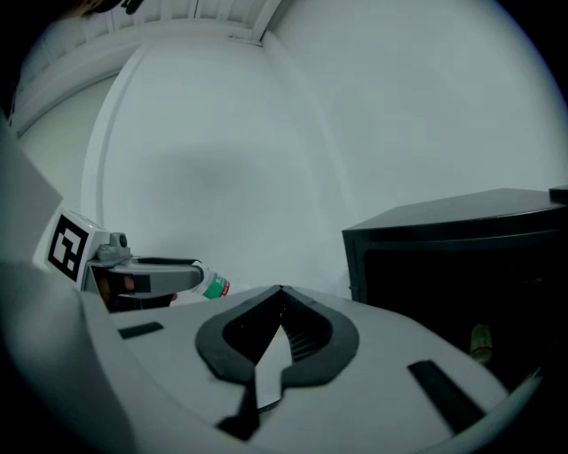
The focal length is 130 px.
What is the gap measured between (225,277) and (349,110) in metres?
0.816

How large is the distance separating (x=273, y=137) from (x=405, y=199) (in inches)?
23.91

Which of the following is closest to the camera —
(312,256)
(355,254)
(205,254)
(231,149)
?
(355,254)

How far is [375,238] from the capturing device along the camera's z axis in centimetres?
16.8

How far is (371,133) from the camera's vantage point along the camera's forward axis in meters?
0.387

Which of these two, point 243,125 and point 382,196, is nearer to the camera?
point 382,196

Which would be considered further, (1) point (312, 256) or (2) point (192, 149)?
(1) point (312, 256)

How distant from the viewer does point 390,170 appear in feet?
1.228

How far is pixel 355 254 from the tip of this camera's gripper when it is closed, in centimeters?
15.7

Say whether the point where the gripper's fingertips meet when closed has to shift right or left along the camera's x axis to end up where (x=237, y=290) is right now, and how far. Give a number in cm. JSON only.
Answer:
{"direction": "left", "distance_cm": 16.3}

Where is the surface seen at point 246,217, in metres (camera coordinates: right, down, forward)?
(-0.141, -0.022, 0.493)

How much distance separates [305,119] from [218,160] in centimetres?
50.5

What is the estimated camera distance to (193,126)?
0.419m

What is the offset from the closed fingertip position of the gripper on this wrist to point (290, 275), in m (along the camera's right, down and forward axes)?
(0.036, 0.168, 0.442)

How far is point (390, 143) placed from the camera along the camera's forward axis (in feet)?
1.134

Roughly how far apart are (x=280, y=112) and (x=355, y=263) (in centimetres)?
81.5

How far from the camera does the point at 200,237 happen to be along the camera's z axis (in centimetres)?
41.4

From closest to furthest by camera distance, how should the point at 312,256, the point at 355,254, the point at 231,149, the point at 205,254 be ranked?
the point at 355,254 → the point at 205,254 → the point at 231,149 → the point at 312,256

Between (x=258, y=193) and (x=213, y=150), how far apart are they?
254 millimetres

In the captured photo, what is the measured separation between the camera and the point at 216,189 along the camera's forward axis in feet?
1.486

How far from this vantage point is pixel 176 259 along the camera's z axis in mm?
167

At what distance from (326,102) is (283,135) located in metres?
0.265

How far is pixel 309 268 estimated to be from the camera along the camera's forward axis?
1.938 feet

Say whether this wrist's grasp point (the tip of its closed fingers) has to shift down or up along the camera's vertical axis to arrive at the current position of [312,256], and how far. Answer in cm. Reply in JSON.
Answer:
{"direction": "down", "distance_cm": 10.2}

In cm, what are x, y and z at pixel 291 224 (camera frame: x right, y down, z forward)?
(3.4, 0.5, 57.4)

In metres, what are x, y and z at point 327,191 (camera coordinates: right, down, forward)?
(0.201, -0.148, 0.583)
